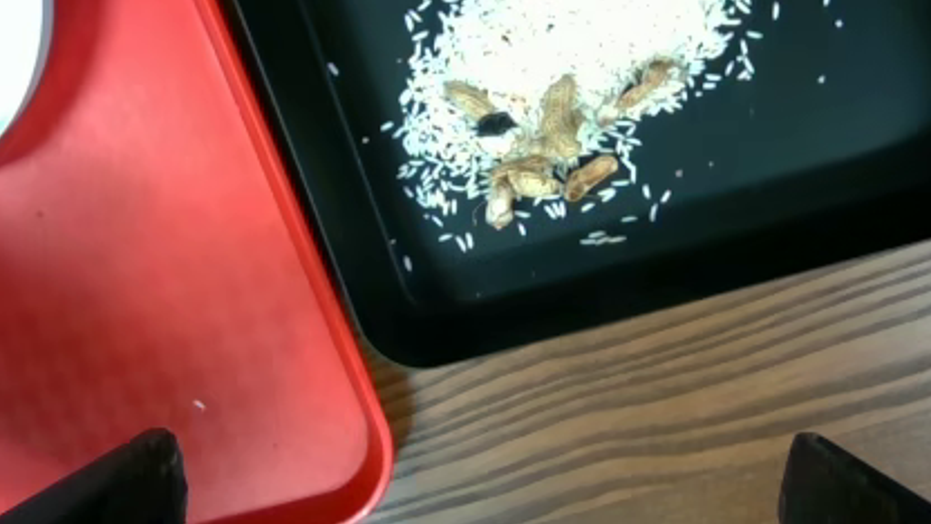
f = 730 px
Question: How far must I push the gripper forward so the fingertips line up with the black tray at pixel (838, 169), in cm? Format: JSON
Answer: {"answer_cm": 19.8}

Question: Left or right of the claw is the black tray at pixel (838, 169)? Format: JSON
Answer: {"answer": "right"}

